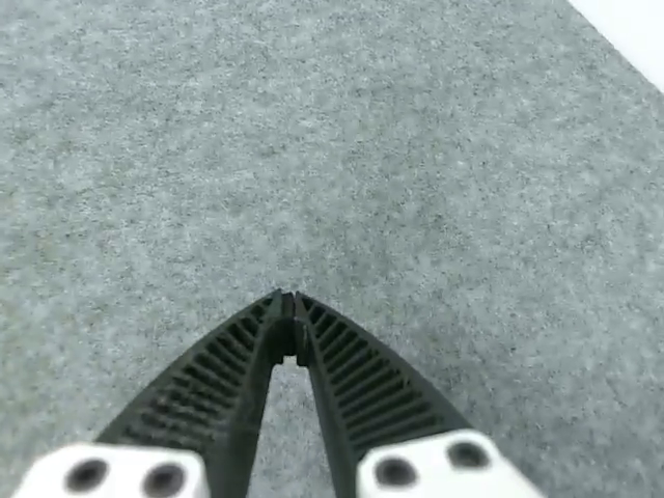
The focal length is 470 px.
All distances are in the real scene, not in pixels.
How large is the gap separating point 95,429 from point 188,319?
0.051 metres

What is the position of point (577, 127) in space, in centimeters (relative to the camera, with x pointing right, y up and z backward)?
(12.9, 6.0, -24.4)

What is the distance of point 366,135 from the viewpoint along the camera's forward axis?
0.768 ft

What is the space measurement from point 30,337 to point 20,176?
72mm

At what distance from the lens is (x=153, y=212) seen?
0.208 meters

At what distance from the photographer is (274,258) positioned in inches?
8.13

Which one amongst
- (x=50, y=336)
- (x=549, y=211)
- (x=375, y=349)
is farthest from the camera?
(x=549, y=211)

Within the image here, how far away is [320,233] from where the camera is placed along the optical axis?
8.39 inches

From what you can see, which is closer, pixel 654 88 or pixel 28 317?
pixel 28 317

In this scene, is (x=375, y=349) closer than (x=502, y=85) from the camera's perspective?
Yes

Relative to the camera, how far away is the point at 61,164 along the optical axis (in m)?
0.211

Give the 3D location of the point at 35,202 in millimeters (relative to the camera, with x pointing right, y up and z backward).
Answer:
(-125, 17, -203)

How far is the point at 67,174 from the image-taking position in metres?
0.210

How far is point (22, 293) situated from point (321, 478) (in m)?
0.138

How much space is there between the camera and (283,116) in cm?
23.3

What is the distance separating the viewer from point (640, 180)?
9.25 inches

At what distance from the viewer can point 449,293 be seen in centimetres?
20.8

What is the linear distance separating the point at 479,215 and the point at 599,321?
69 mm

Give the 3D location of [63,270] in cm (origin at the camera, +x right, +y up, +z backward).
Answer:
(-10.8, -1.1, -19.5)

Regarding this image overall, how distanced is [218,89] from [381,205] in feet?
0.328

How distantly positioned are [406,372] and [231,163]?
5.93 inches

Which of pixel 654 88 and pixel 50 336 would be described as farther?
pixel 654 88

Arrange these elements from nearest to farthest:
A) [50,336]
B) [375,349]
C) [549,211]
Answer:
[375,349] → [50,336] → [549,211]
